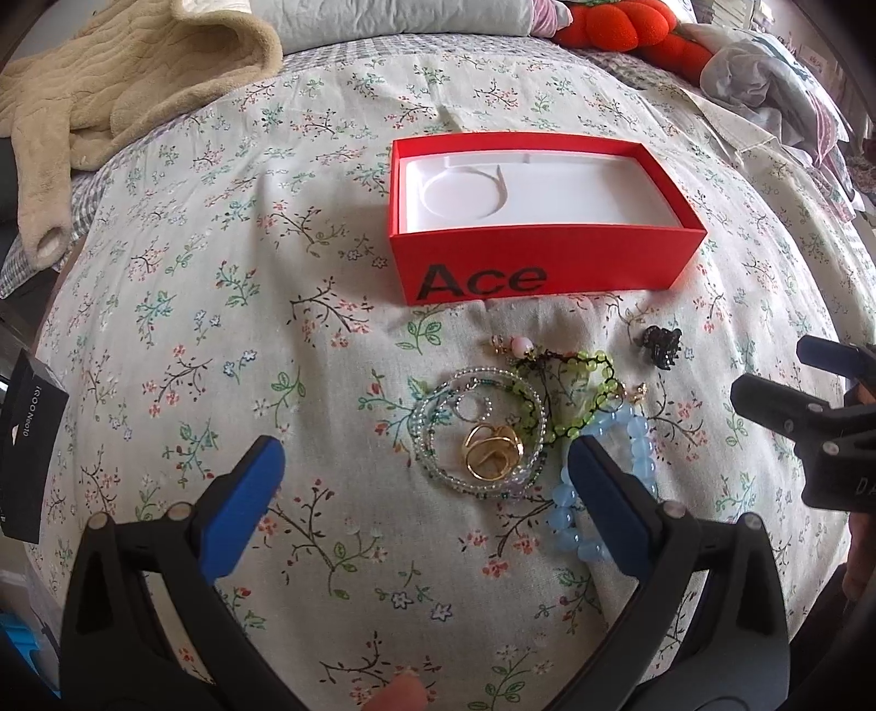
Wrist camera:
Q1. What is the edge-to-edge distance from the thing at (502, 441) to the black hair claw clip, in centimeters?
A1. 9 centimetres

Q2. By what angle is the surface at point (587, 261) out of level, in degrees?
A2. 90 deg

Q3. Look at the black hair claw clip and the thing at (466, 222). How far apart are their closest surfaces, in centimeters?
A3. 3 centimetres

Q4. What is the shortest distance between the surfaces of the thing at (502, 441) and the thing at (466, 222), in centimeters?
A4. 7 centimetres

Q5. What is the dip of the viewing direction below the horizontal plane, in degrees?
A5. 65 deg

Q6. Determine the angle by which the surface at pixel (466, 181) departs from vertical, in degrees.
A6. 82 deg

